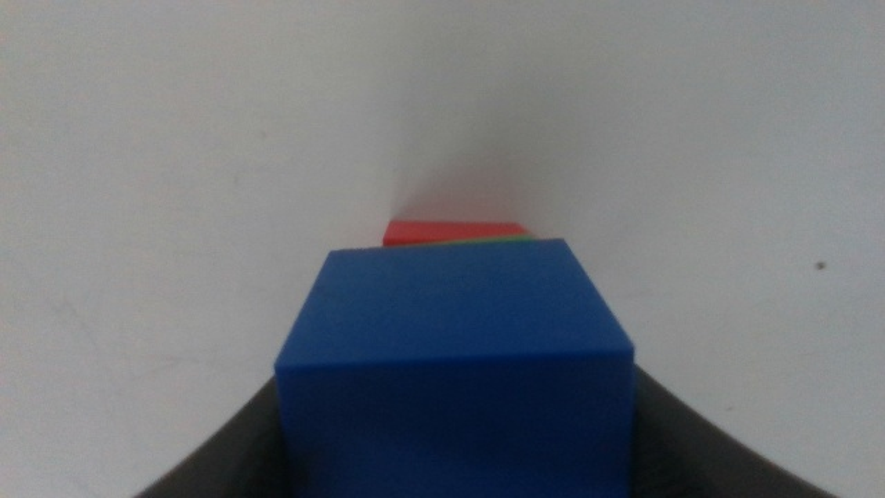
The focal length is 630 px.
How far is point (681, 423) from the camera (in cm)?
8.9
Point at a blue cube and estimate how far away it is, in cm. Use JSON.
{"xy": [457, 361], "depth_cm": 9.9}
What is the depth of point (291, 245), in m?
0.244
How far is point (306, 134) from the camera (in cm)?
23.9
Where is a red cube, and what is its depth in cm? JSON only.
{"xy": [454, 231], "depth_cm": 24.4}
